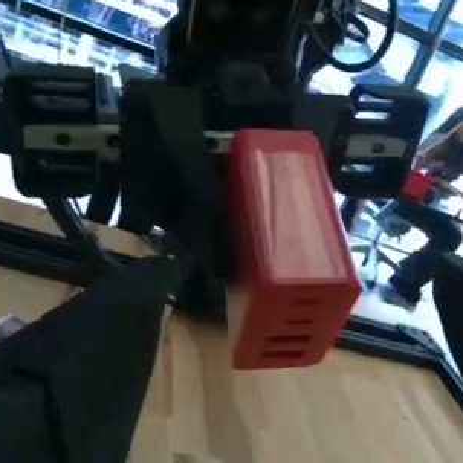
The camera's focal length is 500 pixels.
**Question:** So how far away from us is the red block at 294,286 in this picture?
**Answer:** I'd say 11.9 cm.

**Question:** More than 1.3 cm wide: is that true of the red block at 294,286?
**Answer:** Yes

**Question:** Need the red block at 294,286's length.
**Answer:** Looks like 6.9 cm.

